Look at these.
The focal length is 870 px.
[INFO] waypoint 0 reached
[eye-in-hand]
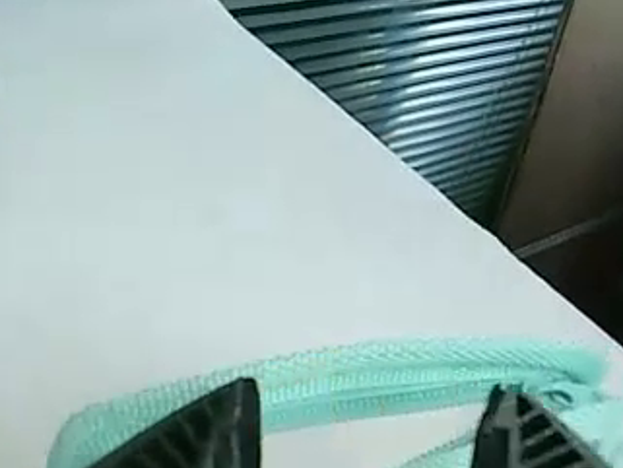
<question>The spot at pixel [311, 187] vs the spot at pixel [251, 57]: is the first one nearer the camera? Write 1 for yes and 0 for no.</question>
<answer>1</answer>
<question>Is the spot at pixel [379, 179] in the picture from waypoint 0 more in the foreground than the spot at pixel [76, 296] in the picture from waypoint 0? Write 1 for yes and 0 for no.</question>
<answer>0</answer>
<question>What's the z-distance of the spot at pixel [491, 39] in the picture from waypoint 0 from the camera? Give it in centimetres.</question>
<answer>About 106.1 cm.</answer>
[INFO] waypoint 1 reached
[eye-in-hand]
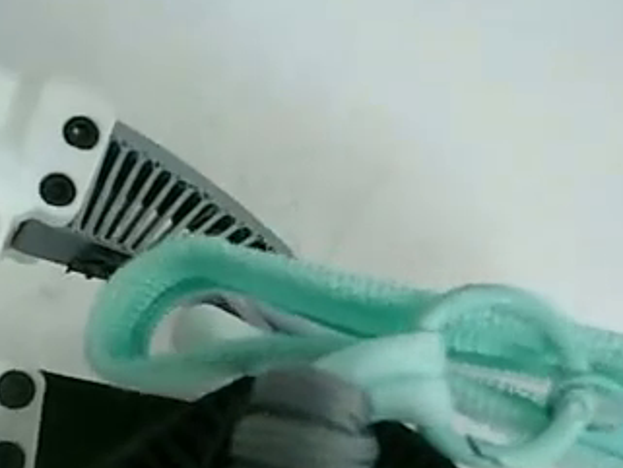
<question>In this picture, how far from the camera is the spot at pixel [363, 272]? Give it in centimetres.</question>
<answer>About 35.3 cm.</answer>
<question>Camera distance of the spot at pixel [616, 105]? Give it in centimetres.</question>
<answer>About 42.0 cm.</answer>
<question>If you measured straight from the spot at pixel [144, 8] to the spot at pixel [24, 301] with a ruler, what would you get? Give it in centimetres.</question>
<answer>About 13.6 cm.</answer>
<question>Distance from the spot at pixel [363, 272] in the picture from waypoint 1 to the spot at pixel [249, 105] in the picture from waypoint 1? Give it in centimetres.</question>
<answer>About 8.5 cm.</answer>
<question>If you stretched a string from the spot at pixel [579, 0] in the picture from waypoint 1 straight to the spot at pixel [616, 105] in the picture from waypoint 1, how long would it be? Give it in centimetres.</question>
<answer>About 5.9 cm.</answer>
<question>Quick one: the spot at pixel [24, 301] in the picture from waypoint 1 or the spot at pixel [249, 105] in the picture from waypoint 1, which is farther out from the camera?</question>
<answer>The spot at pixel [249, 105] in the picture from waypoint 1.</answer>
